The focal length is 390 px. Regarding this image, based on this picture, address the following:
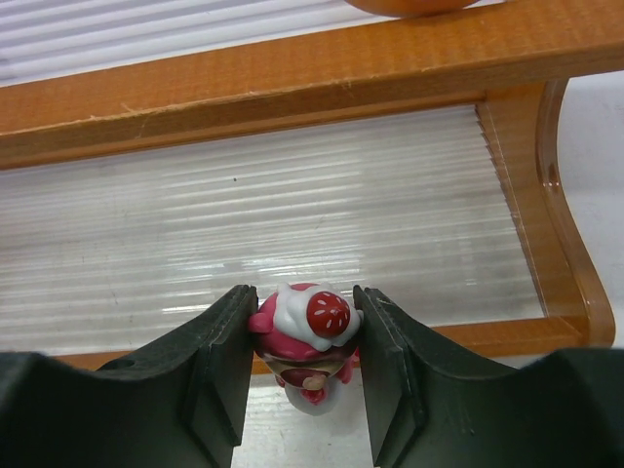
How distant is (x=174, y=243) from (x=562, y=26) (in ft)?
0.785

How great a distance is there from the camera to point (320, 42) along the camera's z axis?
3.93 inches

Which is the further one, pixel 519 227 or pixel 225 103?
pixel 519 227

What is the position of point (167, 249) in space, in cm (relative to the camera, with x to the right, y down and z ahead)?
(-9.8, 1.1, 26.3)

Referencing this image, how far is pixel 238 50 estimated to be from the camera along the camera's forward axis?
0.104 metres

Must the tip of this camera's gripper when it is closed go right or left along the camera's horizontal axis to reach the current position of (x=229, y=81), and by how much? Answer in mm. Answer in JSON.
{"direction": "left", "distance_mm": 18}

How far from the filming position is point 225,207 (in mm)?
272

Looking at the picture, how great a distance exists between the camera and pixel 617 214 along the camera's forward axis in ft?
0.762

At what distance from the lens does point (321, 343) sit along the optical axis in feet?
0.371

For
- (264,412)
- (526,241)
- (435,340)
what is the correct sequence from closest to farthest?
(435,340) → (264,412) → (526,241)

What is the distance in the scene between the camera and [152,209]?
0.921ft

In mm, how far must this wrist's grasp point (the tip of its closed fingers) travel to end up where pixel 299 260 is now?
96

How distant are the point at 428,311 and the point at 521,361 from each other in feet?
0.170

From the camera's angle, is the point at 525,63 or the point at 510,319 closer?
the point at 525,63

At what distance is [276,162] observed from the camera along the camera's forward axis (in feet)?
0.932

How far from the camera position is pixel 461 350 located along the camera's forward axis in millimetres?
84

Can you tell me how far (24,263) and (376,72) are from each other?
0.968ft

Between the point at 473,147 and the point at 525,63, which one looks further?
the point at 473,147

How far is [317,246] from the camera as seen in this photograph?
9.76 inches

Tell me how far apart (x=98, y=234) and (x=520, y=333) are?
275 mm

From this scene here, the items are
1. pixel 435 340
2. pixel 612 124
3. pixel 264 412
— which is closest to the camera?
pixel 435 340

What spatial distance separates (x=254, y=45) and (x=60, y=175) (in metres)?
0.281

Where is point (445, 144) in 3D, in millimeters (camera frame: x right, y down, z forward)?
(95, -62, 270)

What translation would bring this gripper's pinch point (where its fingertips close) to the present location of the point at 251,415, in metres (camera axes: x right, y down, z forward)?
(-0.029, 0.079, 0.055)

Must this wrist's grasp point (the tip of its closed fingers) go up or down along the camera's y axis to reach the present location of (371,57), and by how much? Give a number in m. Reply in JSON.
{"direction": "up", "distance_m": 0.062}

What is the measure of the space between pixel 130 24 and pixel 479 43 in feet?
1.375

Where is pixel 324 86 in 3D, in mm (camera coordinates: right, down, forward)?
(3, -36, 94)
